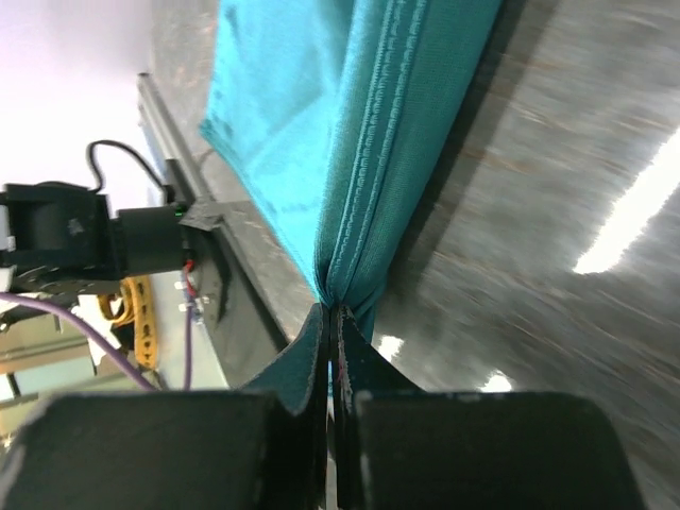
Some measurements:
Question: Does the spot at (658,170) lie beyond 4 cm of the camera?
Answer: Yes

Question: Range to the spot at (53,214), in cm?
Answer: About 31.8 cm

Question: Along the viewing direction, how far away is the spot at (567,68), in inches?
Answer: About 3.7 in

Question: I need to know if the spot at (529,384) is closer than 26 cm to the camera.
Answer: Yes

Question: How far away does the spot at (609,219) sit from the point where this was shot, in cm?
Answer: About 9.2 cm

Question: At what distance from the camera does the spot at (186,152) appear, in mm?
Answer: About 408 mm

